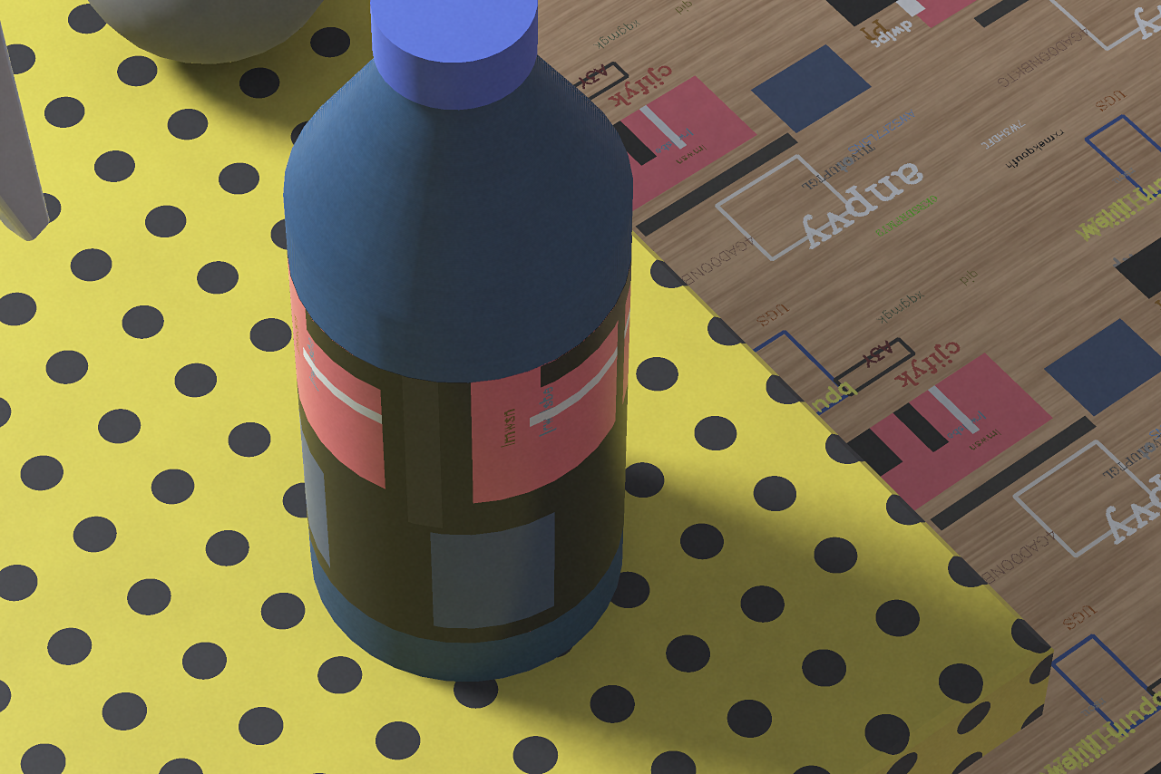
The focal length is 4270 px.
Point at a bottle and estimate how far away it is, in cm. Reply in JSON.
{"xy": [462, 343], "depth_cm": 79.2}
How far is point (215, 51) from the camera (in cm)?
95.8
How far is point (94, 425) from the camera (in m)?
0.93
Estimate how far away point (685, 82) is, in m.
1.99
